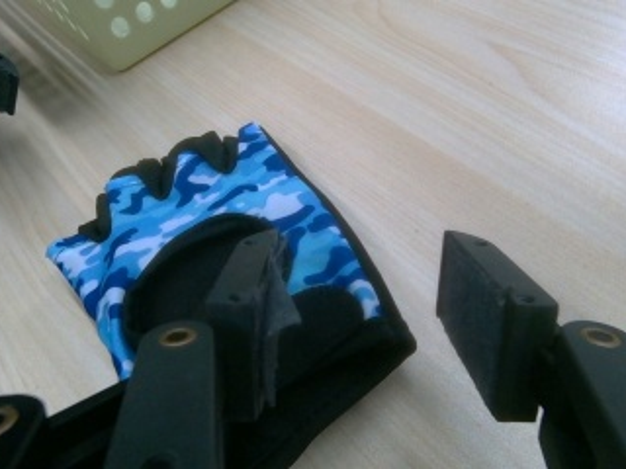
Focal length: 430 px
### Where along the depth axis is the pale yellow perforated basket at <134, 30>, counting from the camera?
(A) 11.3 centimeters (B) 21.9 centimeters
(B)

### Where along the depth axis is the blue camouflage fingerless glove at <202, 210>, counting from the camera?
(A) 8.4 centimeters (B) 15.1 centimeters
(B)

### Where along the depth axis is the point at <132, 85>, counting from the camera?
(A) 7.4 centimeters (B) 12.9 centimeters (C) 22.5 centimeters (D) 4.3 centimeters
(C)

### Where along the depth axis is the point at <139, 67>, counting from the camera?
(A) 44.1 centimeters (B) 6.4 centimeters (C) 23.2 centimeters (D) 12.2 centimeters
(C)

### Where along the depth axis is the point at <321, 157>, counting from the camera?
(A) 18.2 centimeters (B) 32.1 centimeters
(A)

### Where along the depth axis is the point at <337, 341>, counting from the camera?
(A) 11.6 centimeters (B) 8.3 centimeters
(A)

